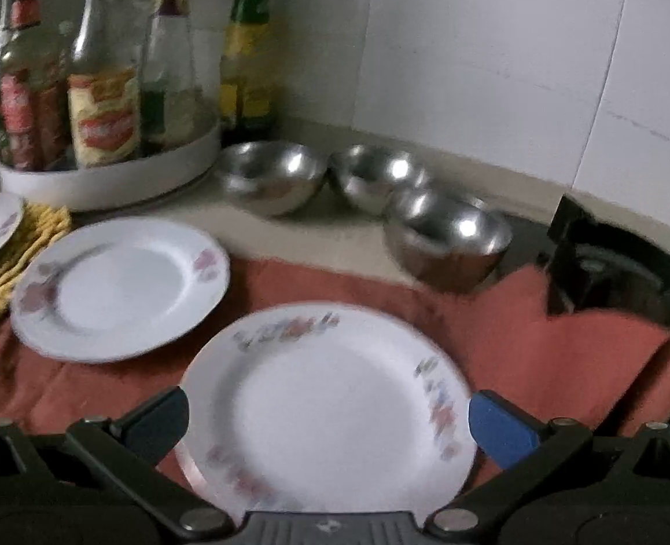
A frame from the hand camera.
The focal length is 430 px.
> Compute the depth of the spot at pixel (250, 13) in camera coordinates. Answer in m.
0.452 m from the camera.
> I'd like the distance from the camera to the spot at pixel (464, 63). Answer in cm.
About 49.5 cm from the camera.
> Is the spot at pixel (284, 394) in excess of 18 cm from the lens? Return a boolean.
true
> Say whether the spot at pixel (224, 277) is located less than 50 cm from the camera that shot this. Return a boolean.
true
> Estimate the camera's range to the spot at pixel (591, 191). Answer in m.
It's roughly 0.530 m from the lens.
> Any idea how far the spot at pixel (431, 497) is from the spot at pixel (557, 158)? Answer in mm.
My estimate is 494 mm.
